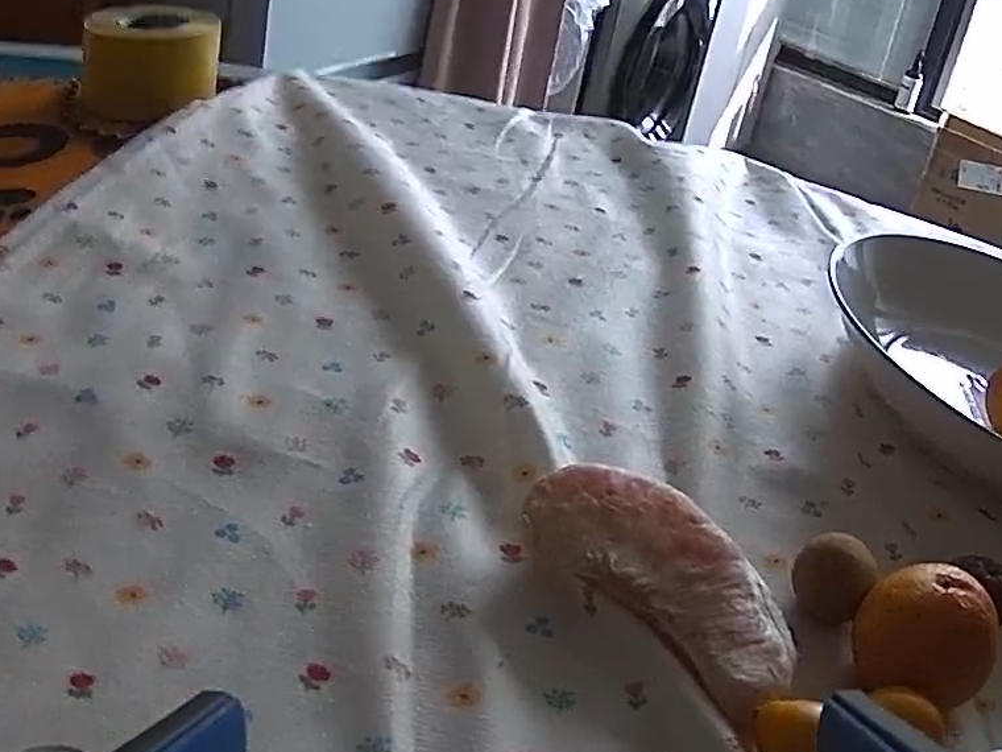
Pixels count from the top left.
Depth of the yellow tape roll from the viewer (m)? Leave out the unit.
0.463

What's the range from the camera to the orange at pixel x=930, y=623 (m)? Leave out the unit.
0.242

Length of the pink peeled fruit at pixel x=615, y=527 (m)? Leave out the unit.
0.086

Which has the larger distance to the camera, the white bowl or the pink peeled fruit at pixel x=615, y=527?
white bowl

